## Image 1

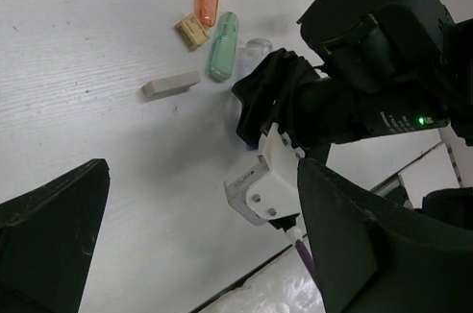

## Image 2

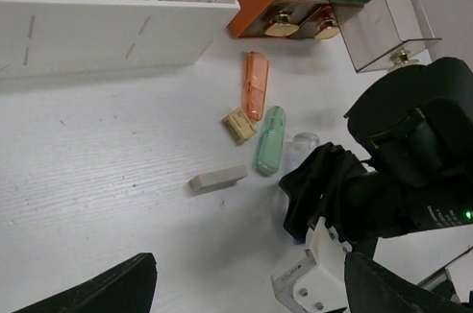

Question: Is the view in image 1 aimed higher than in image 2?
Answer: no

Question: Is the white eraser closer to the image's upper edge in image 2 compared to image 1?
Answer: no

